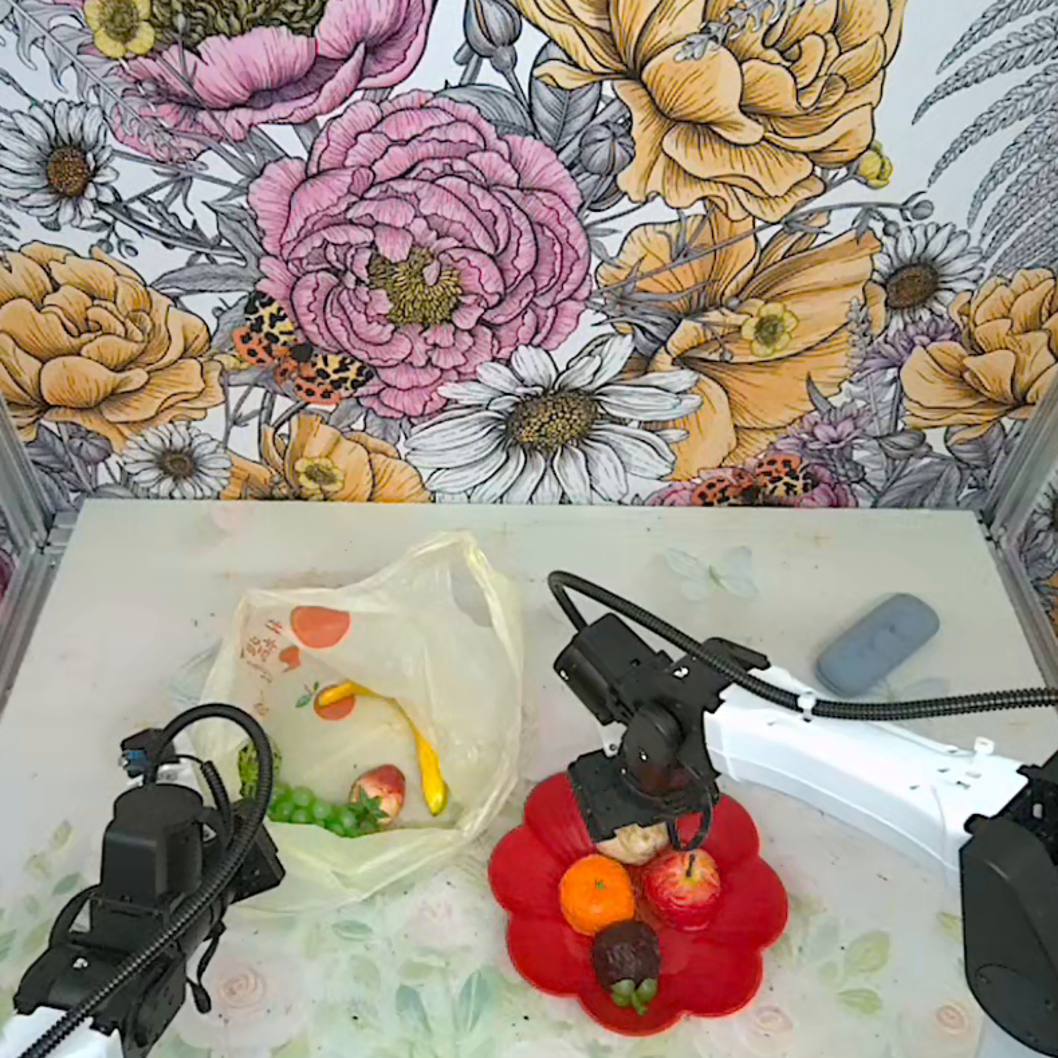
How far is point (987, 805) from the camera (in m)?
0.507
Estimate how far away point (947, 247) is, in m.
1.011
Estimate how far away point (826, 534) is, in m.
1.234
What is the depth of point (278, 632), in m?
0.990
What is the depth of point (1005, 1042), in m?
0.560
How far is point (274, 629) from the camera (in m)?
0.990
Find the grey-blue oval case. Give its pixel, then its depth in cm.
(860, 656), 106.9 cm
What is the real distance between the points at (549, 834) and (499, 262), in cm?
56.6
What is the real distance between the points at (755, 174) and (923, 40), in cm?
16.7
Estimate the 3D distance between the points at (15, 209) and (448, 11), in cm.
45.2
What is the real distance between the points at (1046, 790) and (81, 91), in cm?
92.1
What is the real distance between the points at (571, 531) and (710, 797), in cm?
50.0
